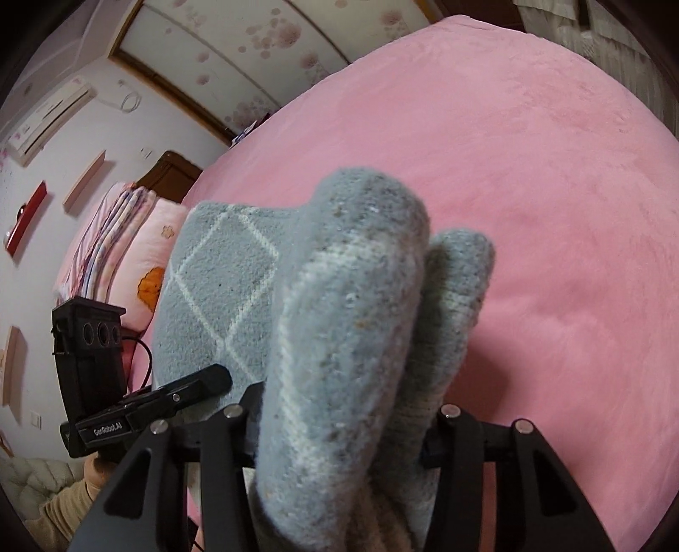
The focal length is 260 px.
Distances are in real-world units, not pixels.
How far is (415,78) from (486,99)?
10.25 inches

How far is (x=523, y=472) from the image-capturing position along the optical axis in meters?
0.04

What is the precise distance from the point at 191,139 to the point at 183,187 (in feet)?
2.13

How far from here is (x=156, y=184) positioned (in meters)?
1.43

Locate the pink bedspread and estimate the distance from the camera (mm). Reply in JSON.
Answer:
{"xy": [531, 170], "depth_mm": 180}

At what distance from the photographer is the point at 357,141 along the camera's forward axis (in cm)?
41.0

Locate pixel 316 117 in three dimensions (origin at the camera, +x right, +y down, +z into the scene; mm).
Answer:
(-75, -532, 660)

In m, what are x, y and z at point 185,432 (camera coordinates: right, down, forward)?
(-0.051, 0.045, 0.065)

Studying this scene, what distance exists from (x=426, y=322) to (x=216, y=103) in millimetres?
2692

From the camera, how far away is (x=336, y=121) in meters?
0.53

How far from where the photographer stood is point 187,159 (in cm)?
161.5

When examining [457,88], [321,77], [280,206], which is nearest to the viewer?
[457,88]

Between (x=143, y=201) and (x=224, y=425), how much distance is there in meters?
1.29

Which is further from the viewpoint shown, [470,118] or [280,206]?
[280,206]

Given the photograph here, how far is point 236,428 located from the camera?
0.223ft

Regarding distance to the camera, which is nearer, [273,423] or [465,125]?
[273,423]

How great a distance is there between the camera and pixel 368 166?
0.34 m

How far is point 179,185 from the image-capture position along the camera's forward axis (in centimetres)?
158.5
